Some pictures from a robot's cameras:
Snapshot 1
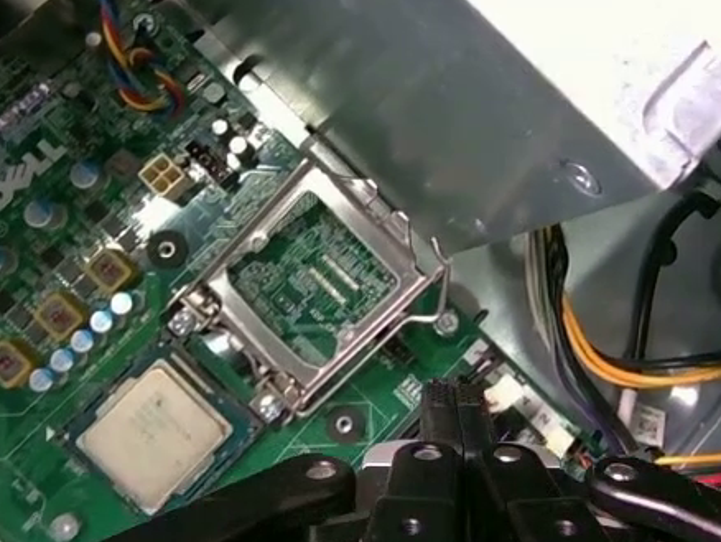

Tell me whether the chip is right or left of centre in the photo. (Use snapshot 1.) left
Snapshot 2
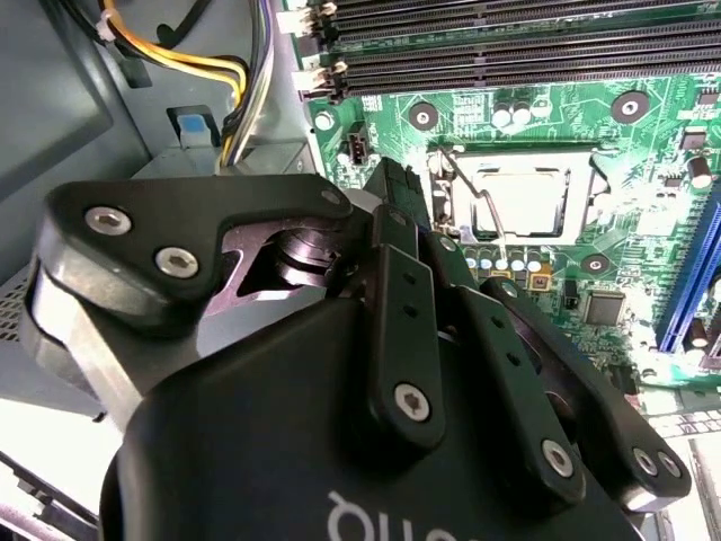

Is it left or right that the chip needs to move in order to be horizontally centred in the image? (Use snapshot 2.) left
